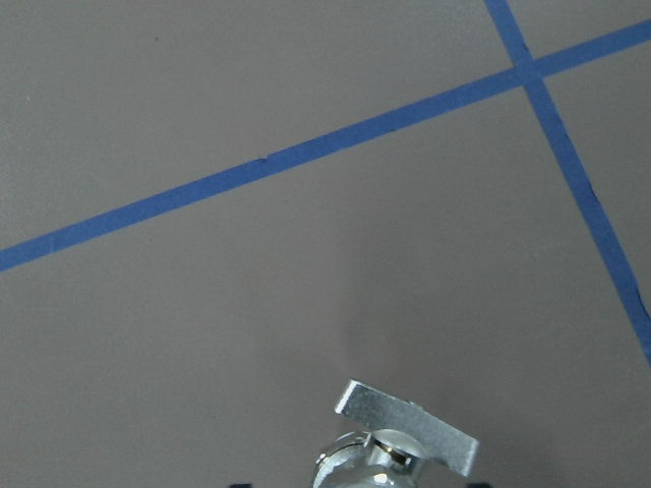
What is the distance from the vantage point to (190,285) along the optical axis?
226 mm

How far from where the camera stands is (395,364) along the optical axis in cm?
21.7

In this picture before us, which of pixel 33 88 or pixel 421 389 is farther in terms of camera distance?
pixel 33 88

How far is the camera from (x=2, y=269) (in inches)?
9.09

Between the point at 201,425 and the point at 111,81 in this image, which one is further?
the point at 111,81

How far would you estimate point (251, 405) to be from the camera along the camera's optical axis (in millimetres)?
217

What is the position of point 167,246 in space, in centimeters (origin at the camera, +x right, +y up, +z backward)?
(-7.7, 0.0, -22.9)

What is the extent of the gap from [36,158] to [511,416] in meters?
0.26

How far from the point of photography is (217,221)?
0.23 metres

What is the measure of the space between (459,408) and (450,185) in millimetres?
103

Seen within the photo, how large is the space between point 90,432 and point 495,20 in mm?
279

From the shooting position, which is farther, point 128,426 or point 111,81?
point 111,81

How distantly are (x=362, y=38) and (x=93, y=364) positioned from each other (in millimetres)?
206

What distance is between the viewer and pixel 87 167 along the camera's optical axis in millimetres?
235

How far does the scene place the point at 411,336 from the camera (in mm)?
218

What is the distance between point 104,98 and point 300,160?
0.348 feet

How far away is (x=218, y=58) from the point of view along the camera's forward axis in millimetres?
239

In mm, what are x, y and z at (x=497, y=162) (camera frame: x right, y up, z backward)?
(83, 40, -226)

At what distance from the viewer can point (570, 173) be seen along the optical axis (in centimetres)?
22.4

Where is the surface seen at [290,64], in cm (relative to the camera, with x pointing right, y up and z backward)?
(-1.8, 9.1, -23.7)

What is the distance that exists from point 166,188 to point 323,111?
0.09 meters
